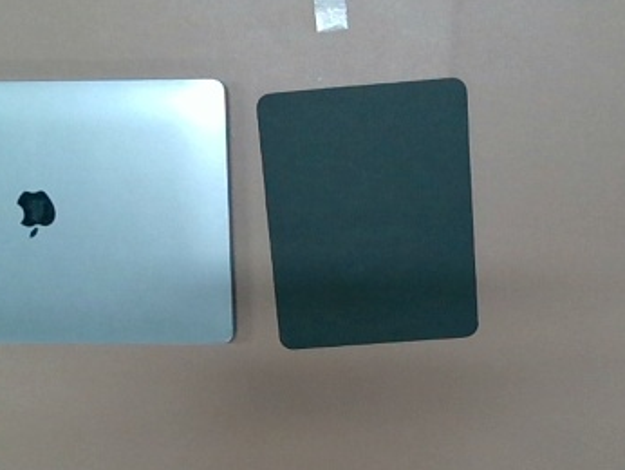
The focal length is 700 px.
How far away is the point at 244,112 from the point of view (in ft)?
1.805

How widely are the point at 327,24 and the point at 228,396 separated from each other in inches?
12.26

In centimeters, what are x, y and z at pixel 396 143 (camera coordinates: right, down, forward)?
(6.6, -7.1, 54.7)

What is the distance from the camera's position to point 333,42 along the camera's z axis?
0.539 meters

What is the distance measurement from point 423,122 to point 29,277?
0.338 metres

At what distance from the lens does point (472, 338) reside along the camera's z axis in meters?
0.569

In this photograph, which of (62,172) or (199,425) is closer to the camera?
(62,172)

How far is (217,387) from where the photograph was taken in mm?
586

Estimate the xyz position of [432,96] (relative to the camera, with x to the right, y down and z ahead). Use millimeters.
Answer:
(93, -106, 539)

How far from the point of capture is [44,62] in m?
0.552

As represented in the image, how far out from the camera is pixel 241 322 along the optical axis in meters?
0.576

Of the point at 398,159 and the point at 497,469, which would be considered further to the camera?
the point at 497,469

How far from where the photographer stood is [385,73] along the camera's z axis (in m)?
0.540

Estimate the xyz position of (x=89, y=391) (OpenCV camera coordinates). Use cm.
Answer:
(-18.8, 13.2, 59.2)

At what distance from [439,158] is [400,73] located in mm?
72

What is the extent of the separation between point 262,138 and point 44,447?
32.6 cm

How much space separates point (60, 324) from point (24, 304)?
0.033 metres

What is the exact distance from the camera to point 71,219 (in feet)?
1.834

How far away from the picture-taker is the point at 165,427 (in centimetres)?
59.4

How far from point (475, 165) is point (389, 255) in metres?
0.098

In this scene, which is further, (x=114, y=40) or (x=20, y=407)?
(x=20, y=407)
